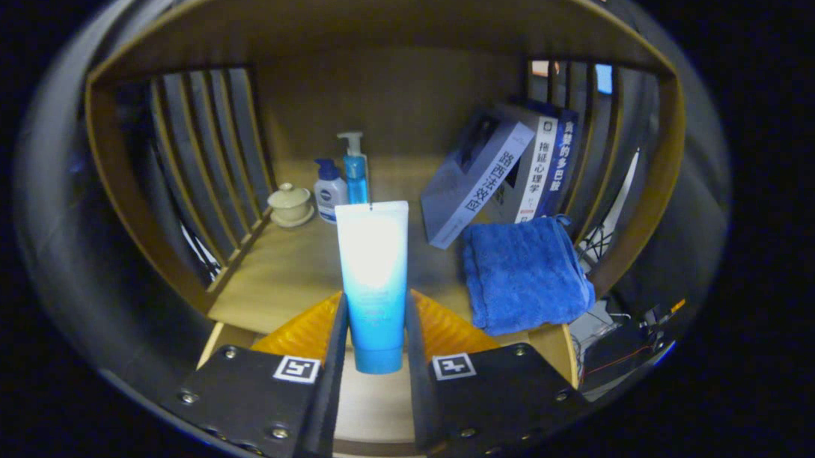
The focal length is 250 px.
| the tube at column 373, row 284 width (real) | 4 cm. |
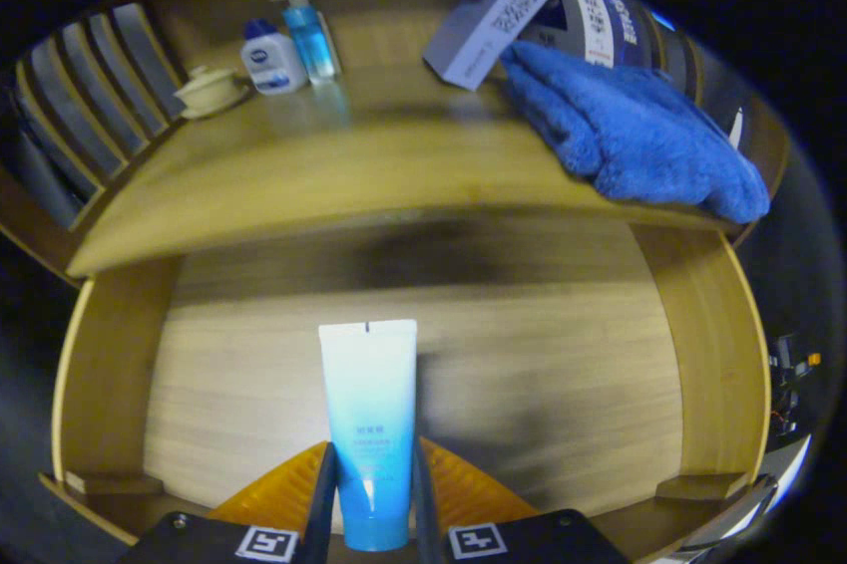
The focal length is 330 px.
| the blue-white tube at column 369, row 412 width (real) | 4 cm. |
